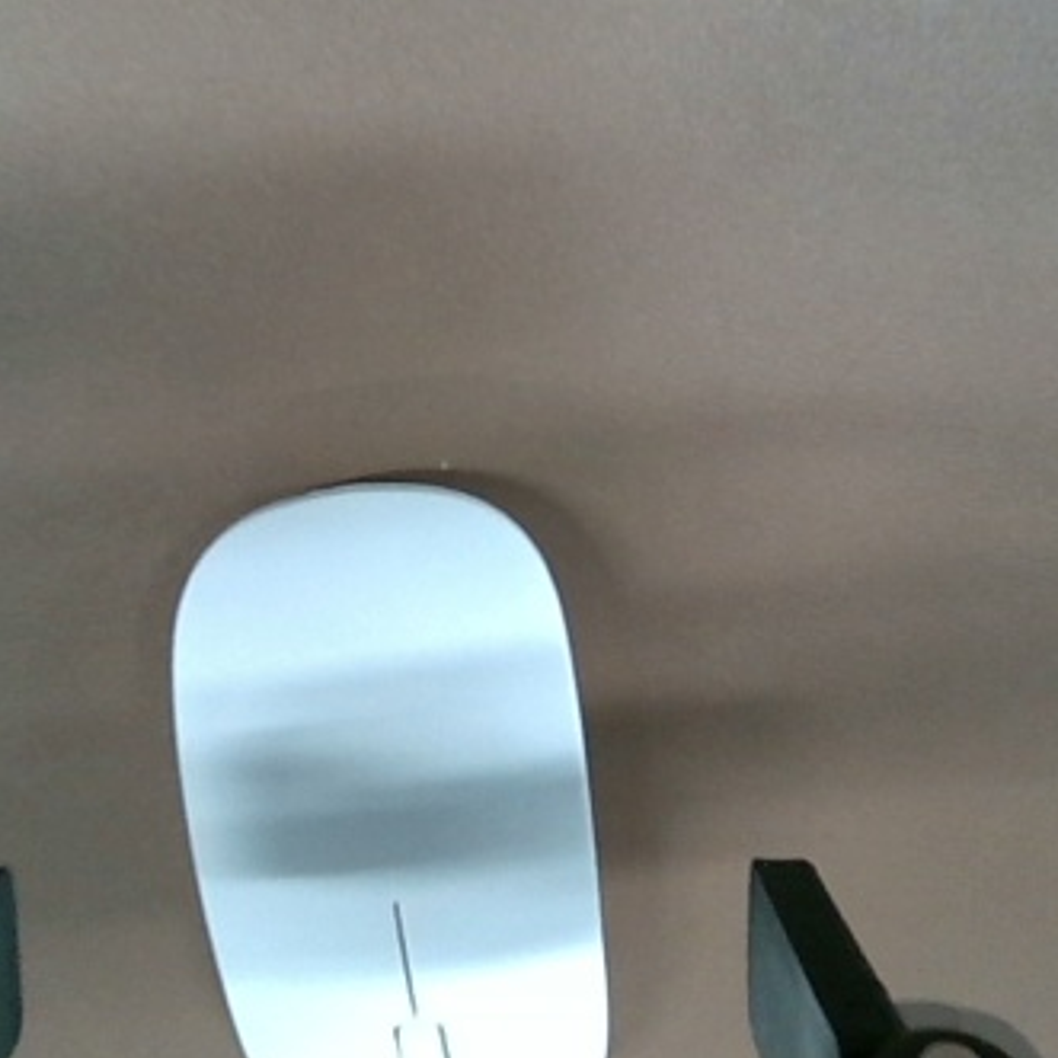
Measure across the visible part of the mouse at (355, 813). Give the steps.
Physical size ≈ 5.9 cm
Opposite edges: (191, 831), (588, 790)
Apparent size = √((588 - 191)² + (831 - 790)²) = 399 px
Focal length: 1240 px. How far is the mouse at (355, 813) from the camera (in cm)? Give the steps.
Distance from the camera = focal length × physical size / apparent size = 1240 × 5.9 / 399 = 18.3 cm
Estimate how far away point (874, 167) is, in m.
0.171
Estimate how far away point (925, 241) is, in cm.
17.4
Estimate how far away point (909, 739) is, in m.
0.194
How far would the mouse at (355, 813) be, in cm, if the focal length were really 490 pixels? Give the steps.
Distance from the camera = focal length × physical size / apparent size = 490 × 5.9 / 399 = 7.2 cm
